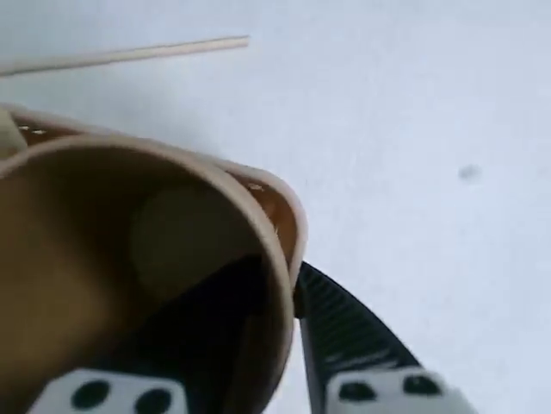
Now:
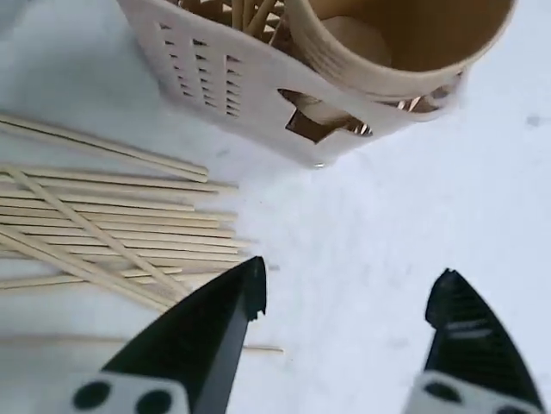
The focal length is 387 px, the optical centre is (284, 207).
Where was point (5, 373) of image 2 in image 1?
out of view
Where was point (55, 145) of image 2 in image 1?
out of view
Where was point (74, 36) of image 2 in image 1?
out of view
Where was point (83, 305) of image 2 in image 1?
out of view
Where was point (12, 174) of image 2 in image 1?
out of view
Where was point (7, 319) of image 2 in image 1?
out of view
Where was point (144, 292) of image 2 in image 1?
out of view
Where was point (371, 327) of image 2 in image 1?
out of view
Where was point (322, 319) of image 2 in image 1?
out of view
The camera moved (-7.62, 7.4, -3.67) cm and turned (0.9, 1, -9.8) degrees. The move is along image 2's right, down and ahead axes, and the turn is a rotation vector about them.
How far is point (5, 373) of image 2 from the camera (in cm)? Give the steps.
Match in image 1: out of view, so can't triangulate
Estimated depth ≈ 26.4 cm
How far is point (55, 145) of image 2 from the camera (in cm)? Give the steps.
Match in image 1: out of view, so can't triangulate
Estimated depth ≈ 27.0 cm
